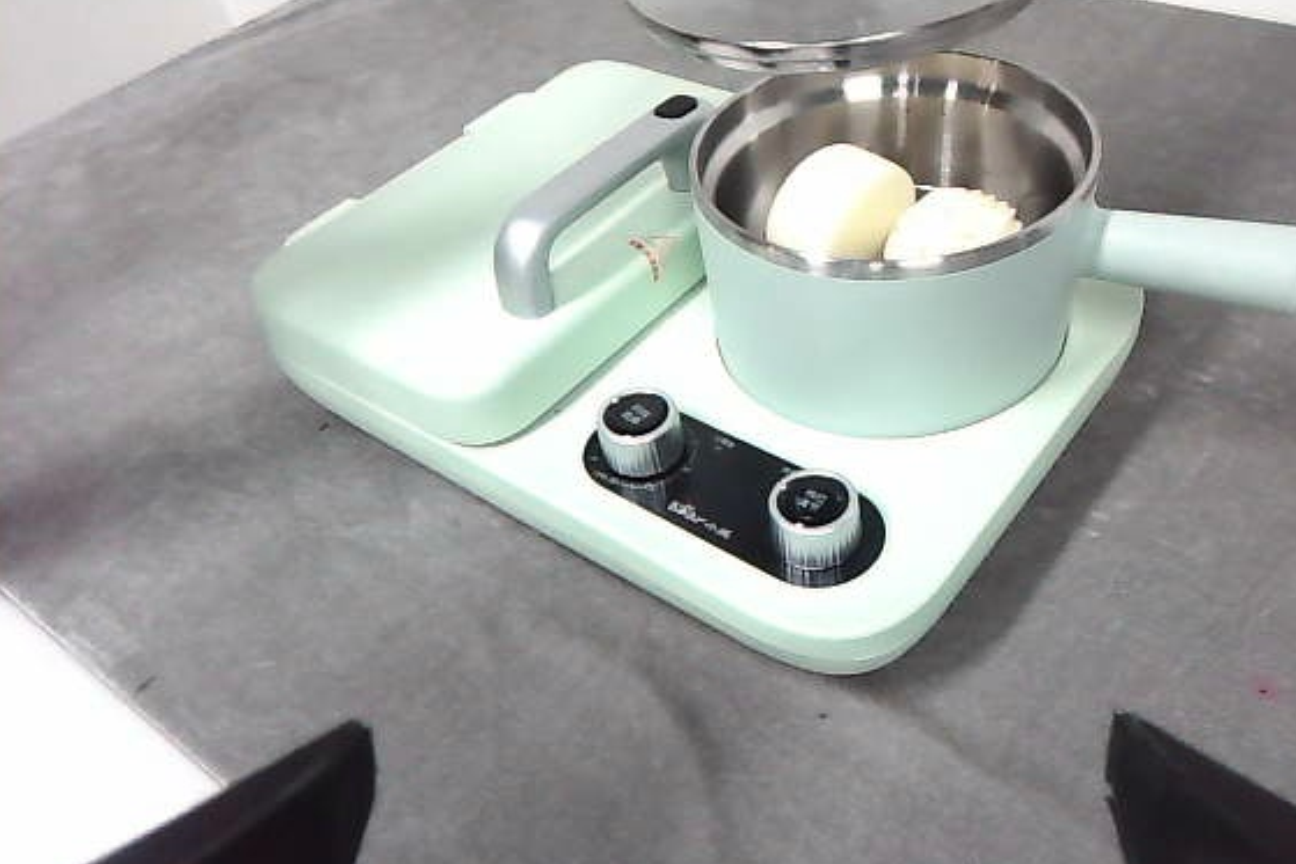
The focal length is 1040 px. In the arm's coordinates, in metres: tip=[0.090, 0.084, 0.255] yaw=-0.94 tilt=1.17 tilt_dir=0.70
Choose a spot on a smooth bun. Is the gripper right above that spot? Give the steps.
Smooth bun: at (838, 202)
Where the gripper would land: below the picture
Error right in the picture ≈ 0.022 m
Error up in the picture ≈ 0.312 m
Picture right, in the arm's axes = (cos(yaw), sin(yaw)) = (cos(-0.94), sin(-0.94)) = (0.590, -0.808)
Picture up, in the arm's axes = (-sin(yaw), cos(yaw)) = (0.808, 0.590)
Move = error right × picture right + error up × picture up = 0.022 × (0.590, -0.808) + 0.312 × (0.808, 0.590) = (0.265, 0.166) m
Goal = tip + move = (0.090, 0.084) + (0.265, 0.166) = (0.355, 0.250) m
Distance to move = √(0.265² + 0.166²) = 0.313 m
Lined up (within 0.02 m)? 0.313 ≥ 0.02, so no
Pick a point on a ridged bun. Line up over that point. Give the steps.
Ridged bun: at (949, 225)
Where the gripper would land: below the picture
Error right in the picture ≈ 0.064 m
Error up in the picture ≈ 0.290 m
Picture right, in the arm's axes = (cos(yaw), sin(yaw)) = (cos(-0.94), sin(-0.94)) = (0.590, -0.808)
Picture up, in the arm's axes = (-sin(yaw), cos(yaw)) = (0.808, 0.590)
Move = error right × picture right + error up × picture up = 0.064 × (0.590, -0.808) + 0.290 × (0.808, 0.590) = (0.272, 0.119) m
Goal = tip + move = (0.090, 0.084) + (0.272, 0.119) = (0.362, 0.203) m
Distance to move = √(0.272² + 0.119²) = 0.297 m
Lined up already (within 0.02 m)? 0.297 ≥ 0.02, so no
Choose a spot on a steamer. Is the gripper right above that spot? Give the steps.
Steamer: at (907, 295)
Where the gripper would land: below the picture
Error right in the picture ≈ 0.043 m
Error up in the picture ≈ 0.245 m
Picture right, in the arm's axes = (cos(yaw), sin(yaw)) = (cos(-0.94), sin(-0.94)) = (0.590, -0.808)
Picture up, in the arm's axes = (-sin(yaw), cos(yaw)) = (0.808, 0.590)
Move = error right × picture right + error up × picture up = 0.043 × (0.590, -0.808) + 0.245 × (0.808, 0.590) = (0.223, 0.110) m
Goal = tip + move = (0.090, 0.084) + (0.223, 0.110) = (0.313, 0.194) m
Distance to move = √(0.223² + 0.110²) = 0.249 m
Lined up (within 0.02 m)? 0.249 ≥ 0.02, so no
